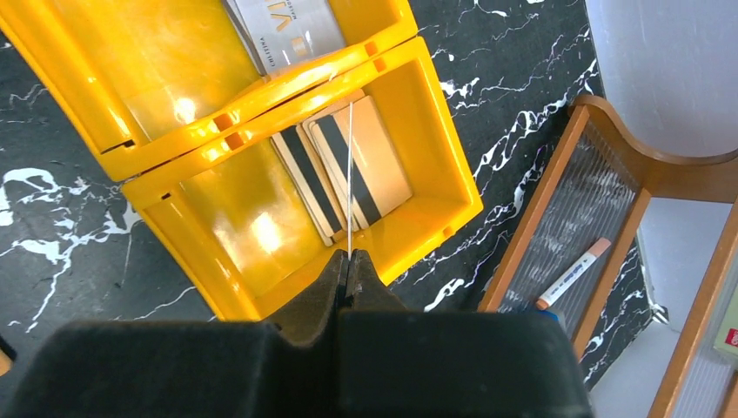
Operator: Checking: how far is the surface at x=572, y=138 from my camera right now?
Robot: 37.7 centimeters
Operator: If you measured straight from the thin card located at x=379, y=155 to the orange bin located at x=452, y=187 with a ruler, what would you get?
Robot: 6.2 centimeters
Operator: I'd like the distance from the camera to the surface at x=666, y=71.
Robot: 39.9 centimeters
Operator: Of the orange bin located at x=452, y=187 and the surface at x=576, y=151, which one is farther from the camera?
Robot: the surface at x=576, y=151
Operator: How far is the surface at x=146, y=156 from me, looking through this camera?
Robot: 17.9 centimeters
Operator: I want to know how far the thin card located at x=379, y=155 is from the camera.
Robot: 28.5 centimeters
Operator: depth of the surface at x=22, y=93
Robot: 19.5 centimeters
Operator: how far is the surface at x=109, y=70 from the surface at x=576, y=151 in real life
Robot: 41.6 centimeters
